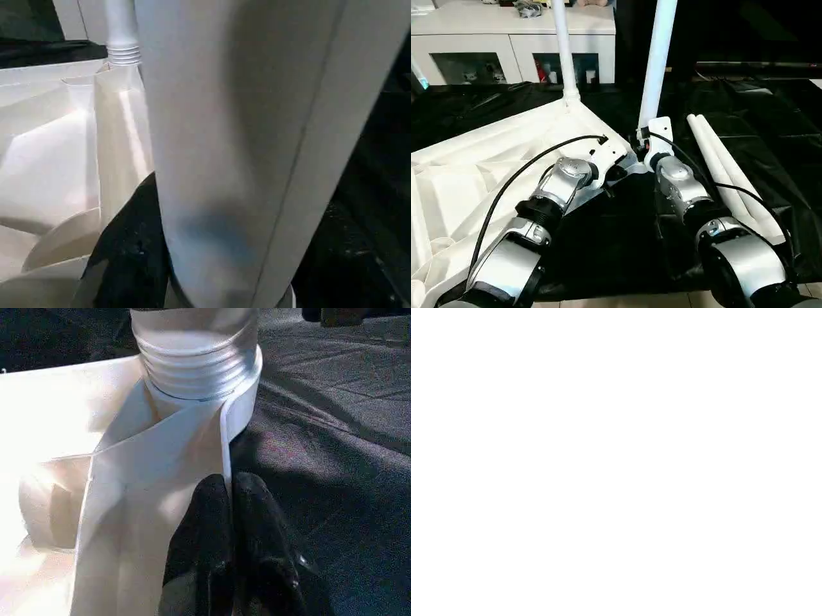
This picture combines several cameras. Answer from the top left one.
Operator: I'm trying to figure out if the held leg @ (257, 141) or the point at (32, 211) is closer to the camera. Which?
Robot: held leg @ (257, 141)
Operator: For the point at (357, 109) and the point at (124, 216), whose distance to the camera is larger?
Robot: point at (124, 216)
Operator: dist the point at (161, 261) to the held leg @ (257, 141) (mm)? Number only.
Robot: 47
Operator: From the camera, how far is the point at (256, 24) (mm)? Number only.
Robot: 37
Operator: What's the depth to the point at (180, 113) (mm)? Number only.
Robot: 48
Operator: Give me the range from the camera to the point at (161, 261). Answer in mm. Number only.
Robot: 72
